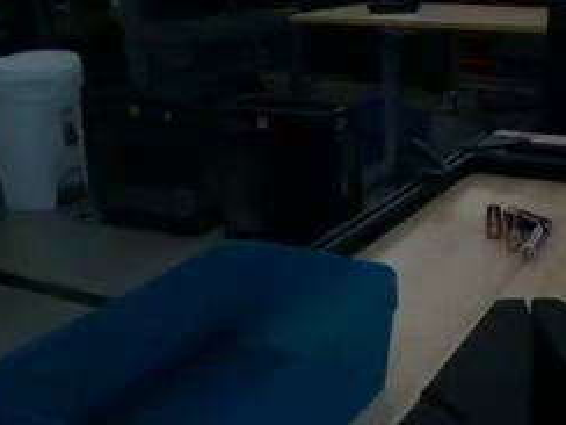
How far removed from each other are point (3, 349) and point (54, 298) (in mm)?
312

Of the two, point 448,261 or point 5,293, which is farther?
point 5,293

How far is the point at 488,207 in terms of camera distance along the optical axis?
0.66 meters

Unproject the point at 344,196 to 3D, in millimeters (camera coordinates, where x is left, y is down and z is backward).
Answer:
(-222, -57, -2652)

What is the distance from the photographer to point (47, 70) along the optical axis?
3.27m

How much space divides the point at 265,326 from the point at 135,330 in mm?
81

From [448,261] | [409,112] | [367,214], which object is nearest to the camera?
[448,261]

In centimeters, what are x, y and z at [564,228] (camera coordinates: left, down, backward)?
(-24.2, 1.4, -61.8)

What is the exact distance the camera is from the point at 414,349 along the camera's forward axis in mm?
462

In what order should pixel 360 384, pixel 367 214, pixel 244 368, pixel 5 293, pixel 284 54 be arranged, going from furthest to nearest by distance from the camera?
pixel 284 54, pixel 5 293, pixel 367 214, pixel 244 368, pixel 360 384

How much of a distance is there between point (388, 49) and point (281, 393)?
130.79 inches

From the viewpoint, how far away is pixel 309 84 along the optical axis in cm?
407.7

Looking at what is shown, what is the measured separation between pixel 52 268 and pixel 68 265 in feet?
0.17

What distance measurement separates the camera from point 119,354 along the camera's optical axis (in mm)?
427

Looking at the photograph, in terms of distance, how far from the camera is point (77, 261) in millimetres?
2905

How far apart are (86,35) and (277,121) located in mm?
1503

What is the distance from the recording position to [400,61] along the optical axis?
3556 mm

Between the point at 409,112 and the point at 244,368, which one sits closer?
the point at 244,368

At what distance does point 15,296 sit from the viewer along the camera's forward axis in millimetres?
2674

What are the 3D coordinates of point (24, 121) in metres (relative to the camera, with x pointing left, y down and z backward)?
(0.992, -0.363, -3.301)

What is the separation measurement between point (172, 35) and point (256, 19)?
437 mm

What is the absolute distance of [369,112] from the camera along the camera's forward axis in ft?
11.72

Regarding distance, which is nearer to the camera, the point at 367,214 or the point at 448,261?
the point at 448,261
